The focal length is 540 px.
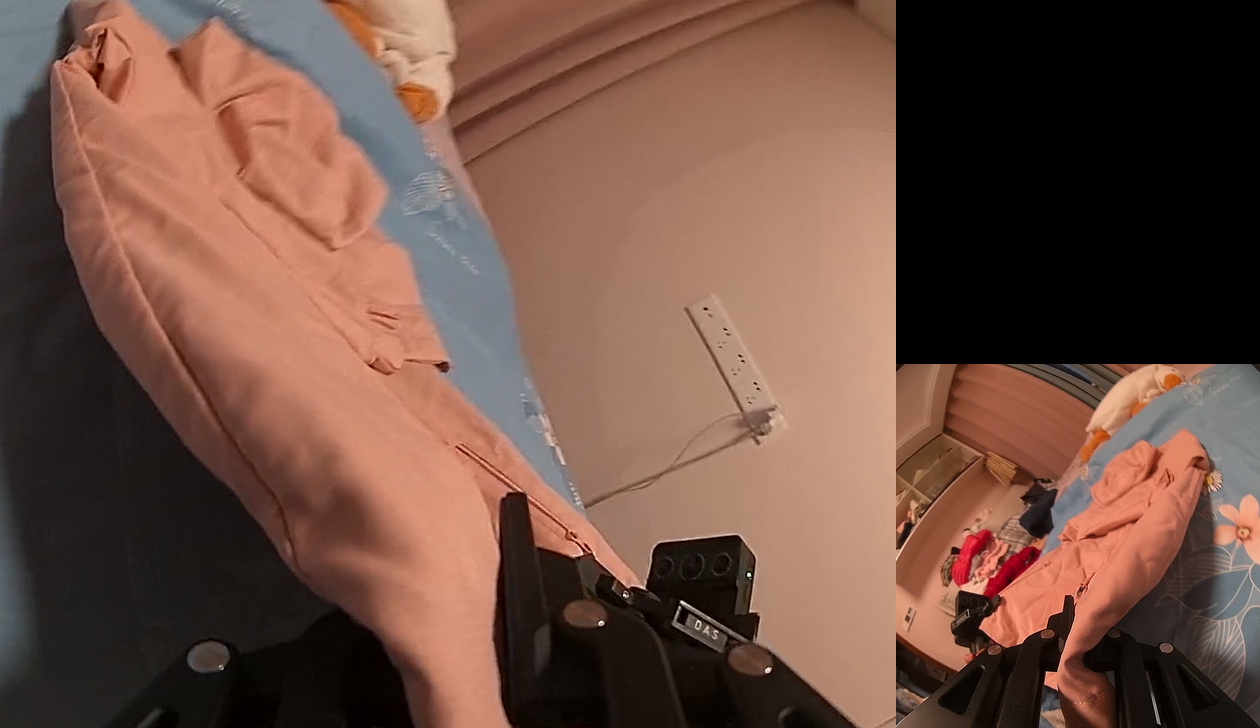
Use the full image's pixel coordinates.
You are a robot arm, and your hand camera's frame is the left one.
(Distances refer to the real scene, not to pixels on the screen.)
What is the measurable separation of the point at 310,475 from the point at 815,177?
1550 mm

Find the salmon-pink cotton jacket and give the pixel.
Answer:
[245,293]

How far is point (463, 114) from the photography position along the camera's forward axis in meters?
1.505

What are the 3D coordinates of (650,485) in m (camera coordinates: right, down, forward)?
(0.466, 0.281, 1.166)

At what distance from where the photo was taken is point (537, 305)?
4.654 feet

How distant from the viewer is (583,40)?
1.366 m

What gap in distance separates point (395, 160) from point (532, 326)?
814 millimetres

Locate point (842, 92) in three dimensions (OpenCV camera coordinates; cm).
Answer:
(115.7, -83.0, 113.9)

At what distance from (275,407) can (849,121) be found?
5.634 feet

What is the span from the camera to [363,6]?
635 millimetres

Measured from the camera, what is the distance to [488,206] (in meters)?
1.579

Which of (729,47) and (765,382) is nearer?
(765,382)

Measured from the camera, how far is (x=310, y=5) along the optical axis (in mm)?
489

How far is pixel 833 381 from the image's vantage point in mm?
1016

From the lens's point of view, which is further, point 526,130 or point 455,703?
point 526,130

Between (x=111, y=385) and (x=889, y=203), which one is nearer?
(x=111, y=385)

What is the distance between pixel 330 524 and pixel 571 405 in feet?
4.143

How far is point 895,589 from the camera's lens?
0.816 m
